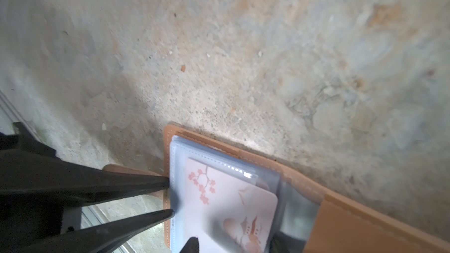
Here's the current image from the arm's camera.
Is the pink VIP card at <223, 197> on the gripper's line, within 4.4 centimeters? yes
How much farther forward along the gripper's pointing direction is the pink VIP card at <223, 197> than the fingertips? Around 0.6 inches forward.
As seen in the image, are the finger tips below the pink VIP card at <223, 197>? Yes.
